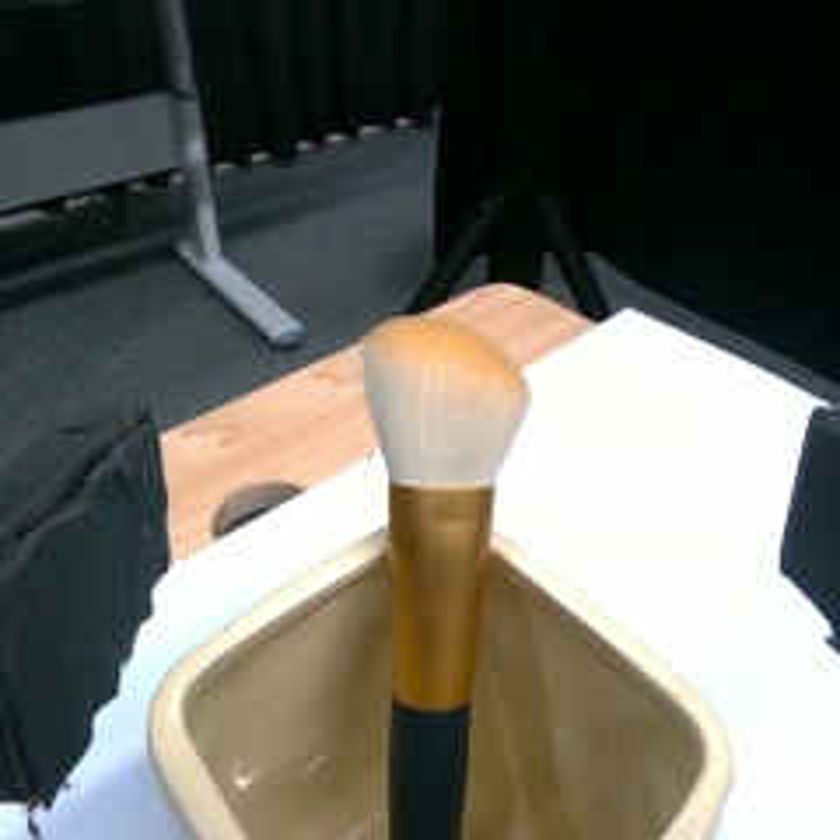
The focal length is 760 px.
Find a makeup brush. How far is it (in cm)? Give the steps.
Pixel: (439, 544)
Edge pixels: (441, 321), (468, 779)
Apparent size = √((468 - 441)² + (779 - 321)²) = 459 px
Real size ≈ 9.6 cm
Depth = focal length · real size / apparent size = 760 · 9.6 / 459 = 15.9 cm
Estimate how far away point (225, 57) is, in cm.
197.8
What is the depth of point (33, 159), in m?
1.42
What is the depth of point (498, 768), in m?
0.20
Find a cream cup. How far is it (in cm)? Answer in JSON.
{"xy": [659, 719], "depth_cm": 14.0}
